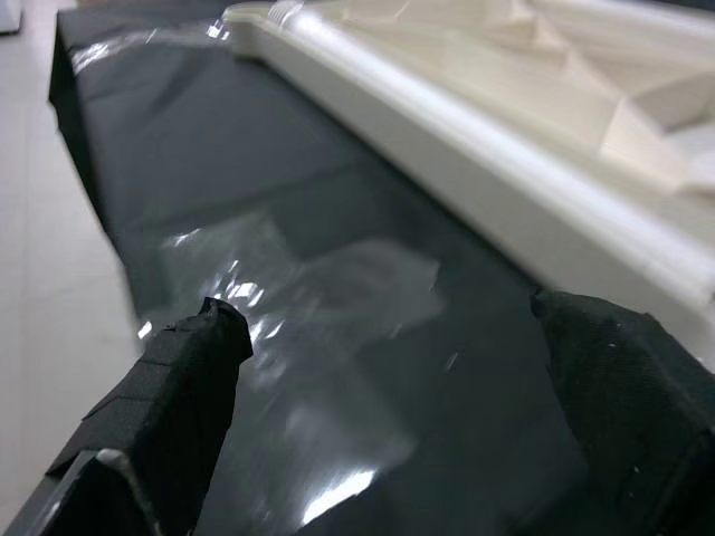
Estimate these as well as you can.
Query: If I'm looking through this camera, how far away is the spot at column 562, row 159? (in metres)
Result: 0.222 m
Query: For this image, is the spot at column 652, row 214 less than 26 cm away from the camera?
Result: yes
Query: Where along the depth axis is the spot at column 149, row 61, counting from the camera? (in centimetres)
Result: 43.9 cm
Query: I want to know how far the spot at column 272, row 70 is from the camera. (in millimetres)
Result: 426 mm
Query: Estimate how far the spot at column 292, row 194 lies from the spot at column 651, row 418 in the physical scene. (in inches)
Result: 9.1 in
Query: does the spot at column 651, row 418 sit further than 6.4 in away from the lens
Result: no
